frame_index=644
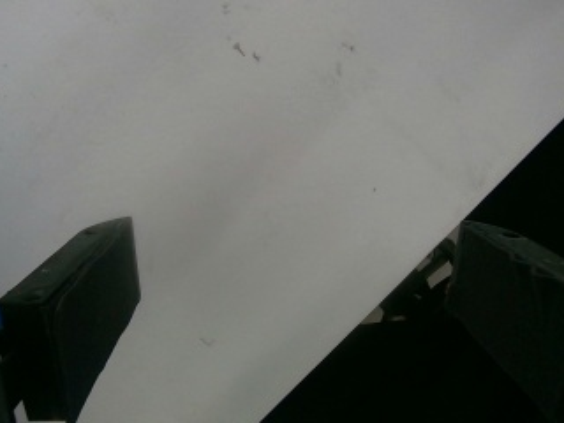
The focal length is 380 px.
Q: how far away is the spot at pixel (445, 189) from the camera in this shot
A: About 0.235 meters.
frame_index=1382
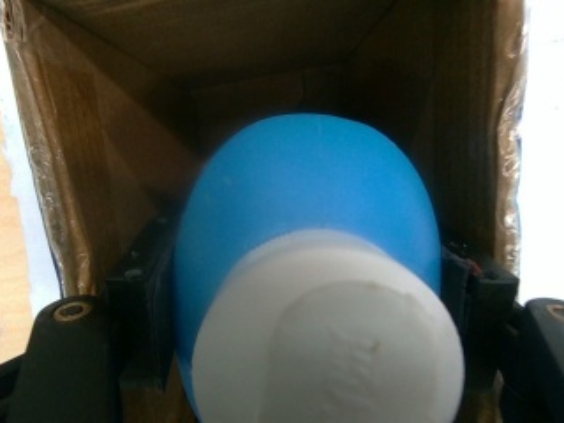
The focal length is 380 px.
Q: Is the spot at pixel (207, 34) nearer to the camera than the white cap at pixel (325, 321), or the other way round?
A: The white cap at pixel (325, 321), by the look of it.
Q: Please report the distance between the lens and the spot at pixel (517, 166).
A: About 0.080 meters.
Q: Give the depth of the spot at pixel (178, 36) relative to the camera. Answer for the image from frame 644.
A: The depth is 0.194 meters.
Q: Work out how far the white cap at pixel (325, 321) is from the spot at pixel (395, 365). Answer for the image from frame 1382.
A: My estimate is 0.012 meters.
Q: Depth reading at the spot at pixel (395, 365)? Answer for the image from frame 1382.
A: The depth is 0.057 meters.
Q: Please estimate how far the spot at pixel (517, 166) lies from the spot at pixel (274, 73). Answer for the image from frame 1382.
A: They're about 0.168 meters apart.
